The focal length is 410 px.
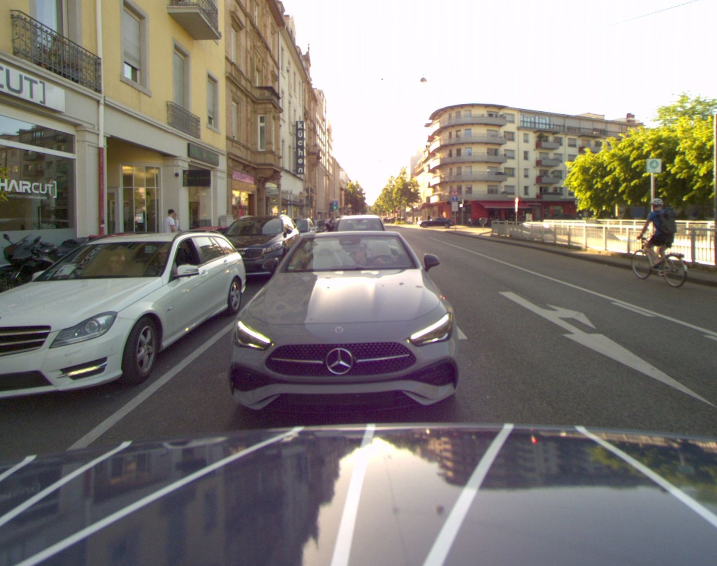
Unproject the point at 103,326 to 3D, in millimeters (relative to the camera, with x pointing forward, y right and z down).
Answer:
(3843, -2282, 367)

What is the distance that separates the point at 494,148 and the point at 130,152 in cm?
5666

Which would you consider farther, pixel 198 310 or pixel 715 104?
pixel 715 104

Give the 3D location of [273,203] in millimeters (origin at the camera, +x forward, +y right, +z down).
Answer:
(29689, -6218, -5926)

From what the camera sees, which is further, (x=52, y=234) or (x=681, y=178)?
(x=681, y=178)

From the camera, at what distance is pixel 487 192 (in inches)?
2341

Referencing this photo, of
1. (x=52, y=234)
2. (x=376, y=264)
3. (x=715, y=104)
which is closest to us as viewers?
(x=376, y=264)

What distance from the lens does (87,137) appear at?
9.52 meters

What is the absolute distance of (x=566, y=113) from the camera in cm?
6251

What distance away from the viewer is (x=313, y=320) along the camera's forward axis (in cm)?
327

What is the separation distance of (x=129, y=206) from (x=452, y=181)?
171 feet

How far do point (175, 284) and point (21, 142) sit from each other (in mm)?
9763

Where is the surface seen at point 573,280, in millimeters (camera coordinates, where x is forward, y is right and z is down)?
(10245, 5463, -76)

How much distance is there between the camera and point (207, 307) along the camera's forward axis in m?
5.79

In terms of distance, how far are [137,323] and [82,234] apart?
7.24m

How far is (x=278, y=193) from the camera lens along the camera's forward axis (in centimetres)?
2549

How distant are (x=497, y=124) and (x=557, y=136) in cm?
1351

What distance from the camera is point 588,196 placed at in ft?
100

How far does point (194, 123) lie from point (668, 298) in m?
15.7

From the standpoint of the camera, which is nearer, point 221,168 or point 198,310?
point 198,310

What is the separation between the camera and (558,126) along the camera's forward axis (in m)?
63.5

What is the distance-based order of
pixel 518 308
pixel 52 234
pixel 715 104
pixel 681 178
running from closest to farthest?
pixel 518 308 < pixel 52 234 < pixel 681 178 < pixel 715 104

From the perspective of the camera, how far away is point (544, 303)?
760 centimetres
